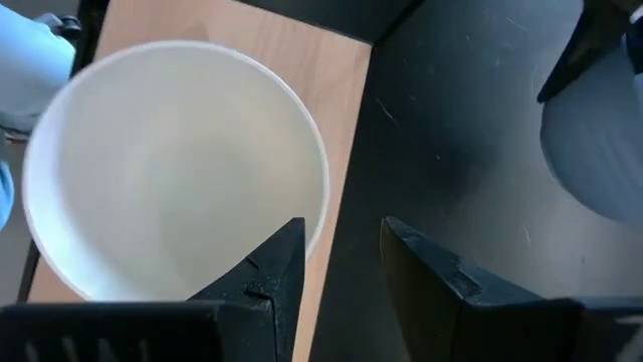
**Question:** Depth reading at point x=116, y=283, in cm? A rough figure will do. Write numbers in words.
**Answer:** eighteen centimetres

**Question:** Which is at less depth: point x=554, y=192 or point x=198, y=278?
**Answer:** point x=198, y=278

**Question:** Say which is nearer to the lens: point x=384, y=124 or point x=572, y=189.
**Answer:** point x=572, y=189

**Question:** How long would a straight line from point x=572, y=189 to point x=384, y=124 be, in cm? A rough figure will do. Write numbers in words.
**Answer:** sixteen centimetres

